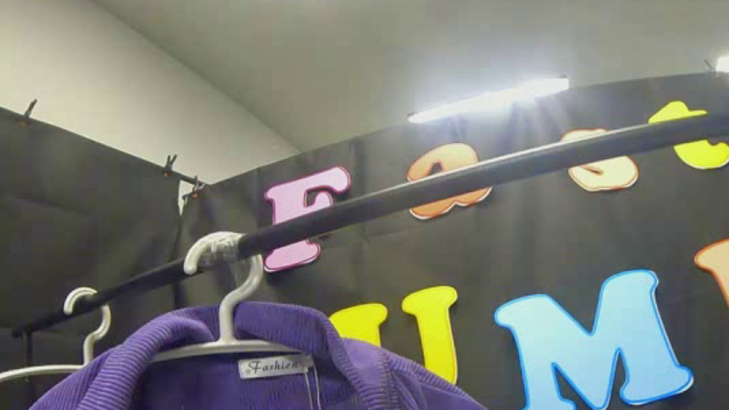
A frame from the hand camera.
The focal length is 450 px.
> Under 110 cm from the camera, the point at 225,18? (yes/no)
no
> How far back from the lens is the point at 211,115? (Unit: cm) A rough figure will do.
The depth is 258 cm.
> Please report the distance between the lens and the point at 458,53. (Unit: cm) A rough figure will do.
Somewhere near 251 cm.
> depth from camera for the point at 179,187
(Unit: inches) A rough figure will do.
About 59 in.
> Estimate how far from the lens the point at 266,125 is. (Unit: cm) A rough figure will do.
The camera is 309 cm from the point at 266,125.
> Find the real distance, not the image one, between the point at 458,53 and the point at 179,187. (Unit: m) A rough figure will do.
Somewhere around 1.85 m.
